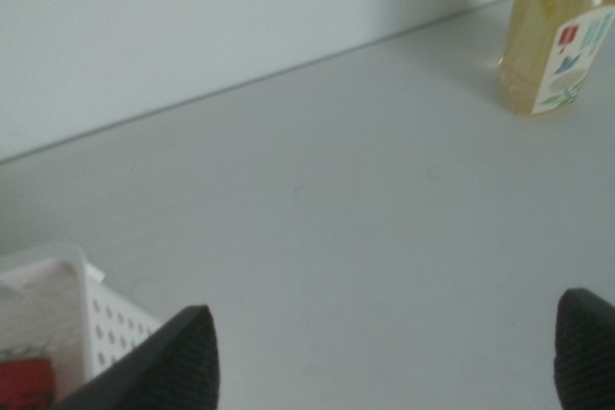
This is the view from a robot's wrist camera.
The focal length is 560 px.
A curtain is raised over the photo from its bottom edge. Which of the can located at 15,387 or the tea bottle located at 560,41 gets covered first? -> The can
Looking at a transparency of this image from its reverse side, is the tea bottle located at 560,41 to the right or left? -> Left
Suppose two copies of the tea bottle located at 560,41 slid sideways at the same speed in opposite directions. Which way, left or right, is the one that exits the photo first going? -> Right
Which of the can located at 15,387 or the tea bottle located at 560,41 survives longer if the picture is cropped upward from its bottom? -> The tea bottle
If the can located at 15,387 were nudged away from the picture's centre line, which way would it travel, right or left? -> Left
